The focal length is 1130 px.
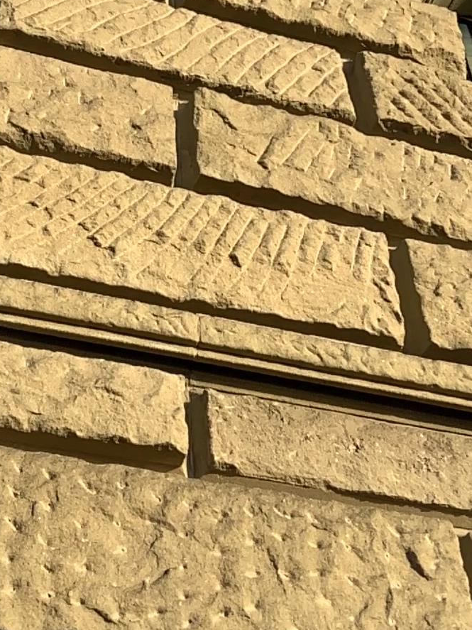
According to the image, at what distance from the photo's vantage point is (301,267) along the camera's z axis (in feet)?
10.7

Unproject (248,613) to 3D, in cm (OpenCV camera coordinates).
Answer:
(2, 63, 243)

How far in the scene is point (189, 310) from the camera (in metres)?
3.01

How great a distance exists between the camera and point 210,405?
287cm

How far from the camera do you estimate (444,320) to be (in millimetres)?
3306

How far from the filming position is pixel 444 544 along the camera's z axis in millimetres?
2754

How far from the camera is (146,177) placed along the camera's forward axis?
3.30m

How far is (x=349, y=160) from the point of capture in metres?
3.69

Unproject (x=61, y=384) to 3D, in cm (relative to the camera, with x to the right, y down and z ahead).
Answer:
(-41, 16, 266)

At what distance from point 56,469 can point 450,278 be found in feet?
4.87

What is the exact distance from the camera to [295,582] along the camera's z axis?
252cm

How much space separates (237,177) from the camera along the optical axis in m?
3.44

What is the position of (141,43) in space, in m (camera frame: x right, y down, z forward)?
(-0.32, -0.91, 3.76)
